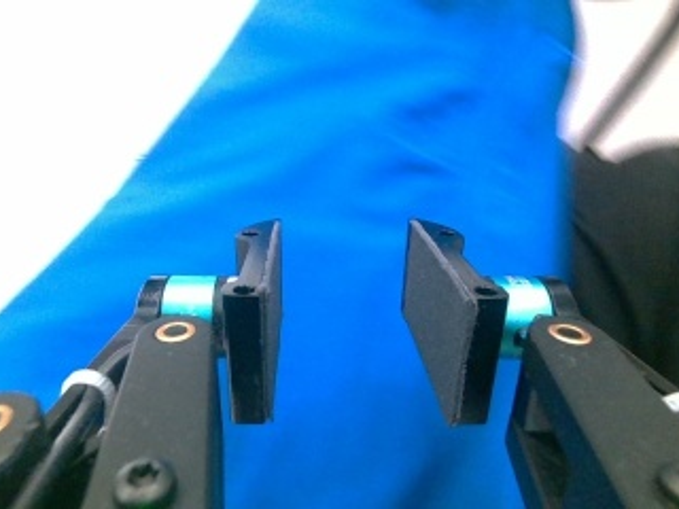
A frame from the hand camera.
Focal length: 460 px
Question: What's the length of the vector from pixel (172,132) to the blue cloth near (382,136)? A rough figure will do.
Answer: approximately 96 mm

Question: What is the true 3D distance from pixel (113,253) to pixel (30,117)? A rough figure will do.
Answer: approximately 95 mm

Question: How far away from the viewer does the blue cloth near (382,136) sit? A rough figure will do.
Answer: approximately 219 mm

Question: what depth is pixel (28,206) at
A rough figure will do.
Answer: approximately 174 mm

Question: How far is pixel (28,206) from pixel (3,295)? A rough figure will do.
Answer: approximately 41 mm

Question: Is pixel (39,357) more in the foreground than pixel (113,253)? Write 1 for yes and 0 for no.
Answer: 1

